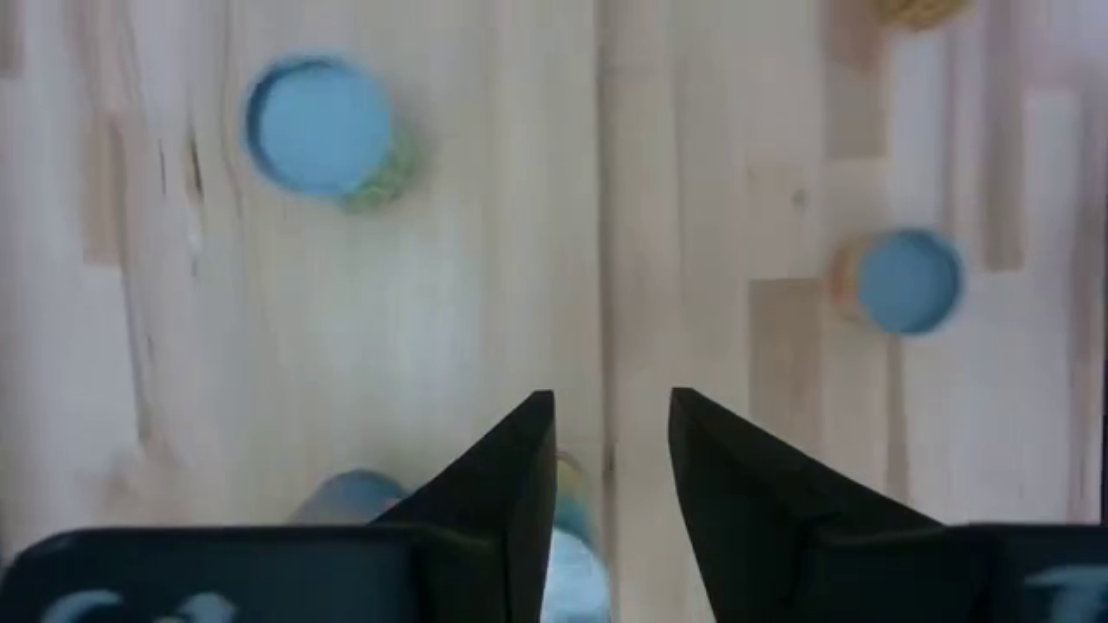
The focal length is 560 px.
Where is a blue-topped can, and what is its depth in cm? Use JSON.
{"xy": [329, 144], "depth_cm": 25.1}
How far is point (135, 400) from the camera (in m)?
0.357
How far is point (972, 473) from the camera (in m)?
0.363
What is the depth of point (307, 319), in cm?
31.3
